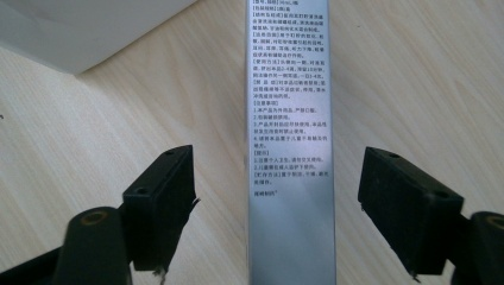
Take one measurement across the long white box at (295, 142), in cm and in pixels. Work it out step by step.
Physical size: about 3.4 cm
Edge pixels: (248, 142), (330, 142)
Size in the image = 330 - 248 = 82 px
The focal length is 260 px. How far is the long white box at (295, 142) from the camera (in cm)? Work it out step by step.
Distance = focal length * physical size / size in the image = 260 * 3.4 / 82 = 10.8 cm
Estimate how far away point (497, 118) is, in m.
0.205
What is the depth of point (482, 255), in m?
0.054
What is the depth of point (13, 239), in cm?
18.0
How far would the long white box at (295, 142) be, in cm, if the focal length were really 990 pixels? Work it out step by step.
Distance = focal length * physical size / size in the image = 990 * 3.4 / 82 = 41.0 cm
